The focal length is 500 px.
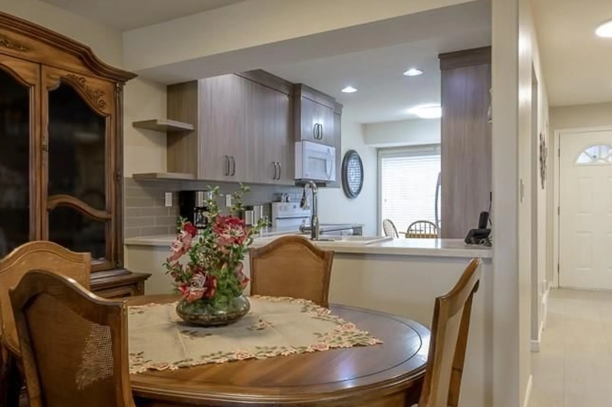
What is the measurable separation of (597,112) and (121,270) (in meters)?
6.20

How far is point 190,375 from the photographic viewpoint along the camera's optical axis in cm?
128

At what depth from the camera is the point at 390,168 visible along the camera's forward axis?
26.5ft

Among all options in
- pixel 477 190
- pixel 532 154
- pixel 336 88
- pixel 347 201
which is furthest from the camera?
pixel 347 201

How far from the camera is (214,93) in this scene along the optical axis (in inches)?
159

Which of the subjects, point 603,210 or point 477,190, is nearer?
point 477,190

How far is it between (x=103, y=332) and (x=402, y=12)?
219 cm

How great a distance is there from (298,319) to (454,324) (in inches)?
28.1

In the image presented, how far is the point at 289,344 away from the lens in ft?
5.13

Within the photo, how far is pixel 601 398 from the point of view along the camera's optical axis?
3000 millimetres

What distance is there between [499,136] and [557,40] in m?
2.17

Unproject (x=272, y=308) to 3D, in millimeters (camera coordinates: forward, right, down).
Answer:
(2079, -141, 437)

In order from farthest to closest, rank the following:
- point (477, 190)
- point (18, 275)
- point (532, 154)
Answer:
point (477, 190) → point (532, 154) → point (18, 275)

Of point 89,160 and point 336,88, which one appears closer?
point 89,160

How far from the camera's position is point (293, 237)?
8.23 ft

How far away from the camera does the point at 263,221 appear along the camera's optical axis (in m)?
1.78

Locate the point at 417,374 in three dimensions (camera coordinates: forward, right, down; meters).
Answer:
(1.33, 0.30, 0.45)

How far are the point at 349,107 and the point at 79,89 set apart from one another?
432cm

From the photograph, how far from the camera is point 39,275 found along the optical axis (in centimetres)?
115

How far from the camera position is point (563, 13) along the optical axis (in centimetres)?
346

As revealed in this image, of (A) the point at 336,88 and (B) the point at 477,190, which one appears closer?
(B) the point at 477,190

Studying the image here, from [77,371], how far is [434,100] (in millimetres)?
5698

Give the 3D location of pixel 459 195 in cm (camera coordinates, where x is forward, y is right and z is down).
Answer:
(431, 131, -6)
